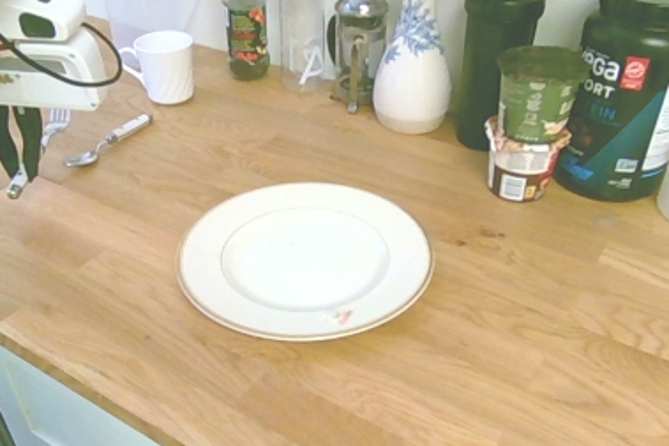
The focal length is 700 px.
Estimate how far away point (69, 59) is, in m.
0.666
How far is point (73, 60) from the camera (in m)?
0.666
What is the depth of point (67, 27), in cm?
64.6
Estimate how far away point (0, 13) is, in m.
0.627
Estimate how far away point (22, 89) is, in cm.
69.4
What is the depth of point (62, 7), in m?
0.656
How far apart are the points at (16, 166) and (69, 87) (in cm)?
13.1
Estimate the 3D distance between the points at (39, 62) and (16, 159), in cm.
13.1
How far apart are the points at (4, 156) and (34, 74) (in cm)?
11.4
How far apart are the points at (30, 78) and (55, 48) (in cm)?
5.1
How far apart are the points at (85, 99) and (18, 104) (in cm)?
7.6
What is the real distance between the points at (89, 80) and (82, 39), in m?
0.039
